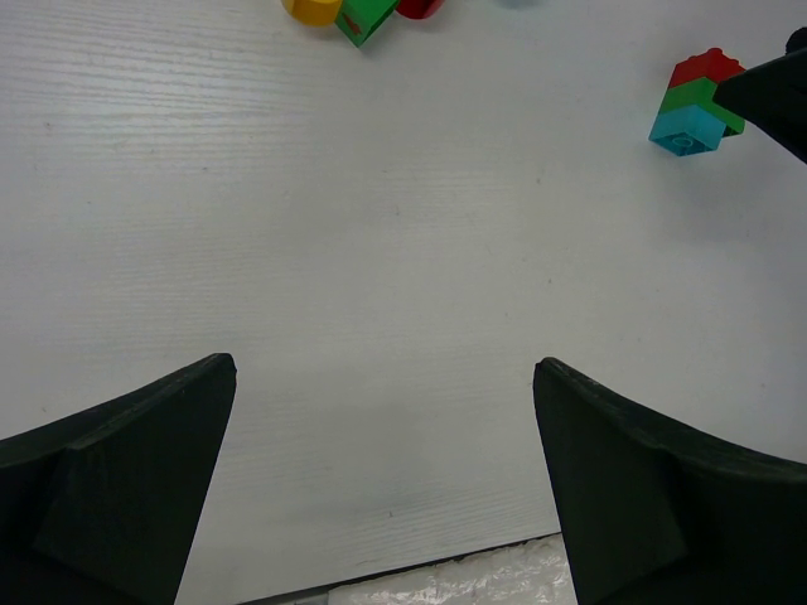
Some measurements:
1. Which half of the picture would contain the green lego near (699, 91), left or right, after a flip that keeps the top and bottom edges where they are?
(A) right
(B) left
B
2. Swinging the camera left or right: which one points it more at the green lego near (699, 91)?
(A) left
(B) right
B
